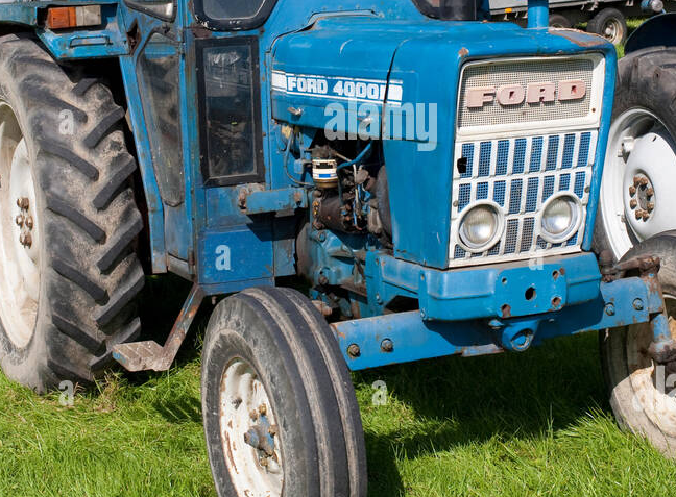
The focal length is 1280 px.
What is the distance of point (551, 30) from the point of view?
409cm

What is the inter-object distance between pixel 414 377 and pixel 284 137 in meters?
1.33

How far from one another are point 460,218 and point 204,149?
1142 millimetres

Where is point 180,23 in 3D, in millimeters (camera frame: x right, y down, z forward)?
(-564, -809, 4563)

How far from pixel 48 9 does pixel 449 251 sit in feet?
7.54

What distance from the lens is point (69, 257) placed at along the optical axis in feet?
16.3

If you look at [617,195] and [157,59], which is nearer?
[157,59]

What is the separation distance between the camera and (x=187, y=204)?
4.75 meters

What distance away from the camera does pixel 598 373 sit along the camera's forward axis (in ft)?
17.6

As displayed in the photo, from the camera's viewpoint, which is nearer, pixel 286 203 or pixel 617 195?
pixel 286 203

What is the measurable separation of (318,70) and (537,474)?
1.59 metres

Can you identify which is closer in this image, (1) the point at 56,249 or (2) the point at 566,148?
(2) the point at 566,148

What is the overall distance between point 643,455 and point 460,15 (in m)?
1.70

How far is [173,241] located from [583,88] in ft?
5.71

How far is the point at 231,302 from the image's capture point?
4059 mm

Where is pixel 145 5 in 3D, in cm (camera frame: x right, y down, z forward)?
(-75, -94, 492)

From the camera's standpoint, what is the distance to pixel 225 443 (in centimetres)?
417

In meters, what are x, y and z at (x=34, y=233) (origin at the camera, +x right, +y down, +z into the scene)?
(-1.33, -0.07, 5.65)

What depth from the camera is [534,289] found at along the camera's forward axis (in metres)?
3.96

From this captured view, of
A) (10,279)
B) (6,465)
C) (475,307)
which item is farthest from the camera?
(10,279)

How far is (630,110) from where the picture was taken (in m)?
6.21

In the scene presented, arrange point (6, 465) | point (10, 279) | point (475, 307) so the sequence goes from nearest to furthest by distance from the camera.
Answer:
1. point (475, 307)
2. point (6, 465)
3. point (10, 279)

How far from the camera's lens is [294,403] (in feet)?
12.2
